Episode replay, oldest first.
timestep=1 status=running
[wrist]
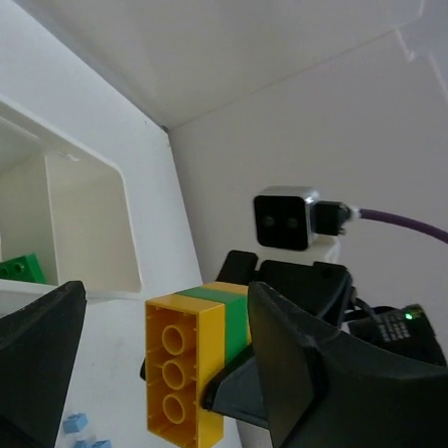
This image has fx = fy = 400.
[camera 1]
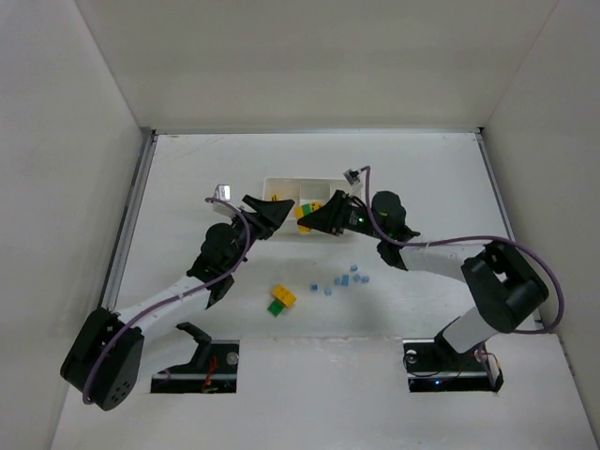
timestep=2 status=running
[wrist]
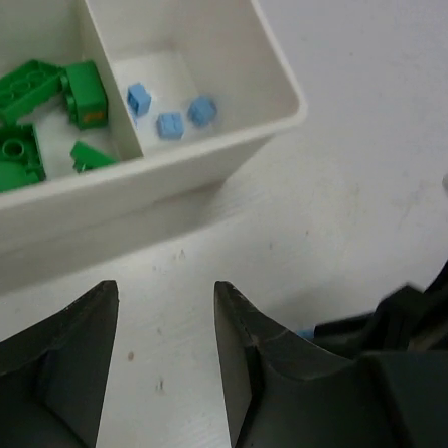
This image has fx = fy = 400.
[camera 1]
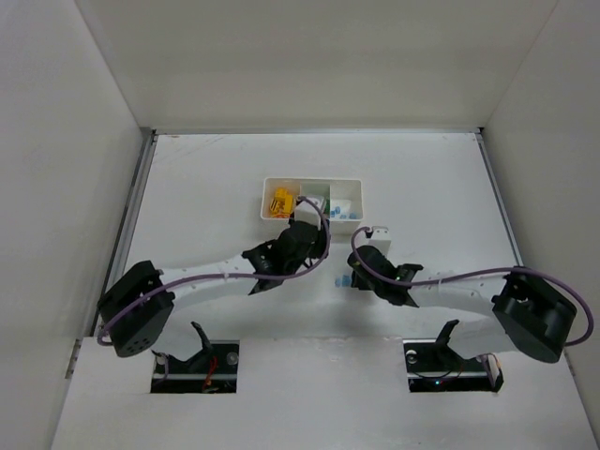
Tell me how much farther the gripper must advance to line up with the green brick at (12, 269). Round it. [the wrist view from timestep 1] 0.09 meters along the approach axis.
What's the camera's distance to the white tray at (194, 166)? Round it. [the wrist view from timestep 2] Approximately 0.22 meters.
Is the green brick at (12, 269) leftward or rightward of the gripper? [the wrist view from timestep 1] Left!
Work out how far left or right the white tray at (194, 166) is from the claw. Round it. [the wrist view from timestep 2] I'd say 0.01 meters right.
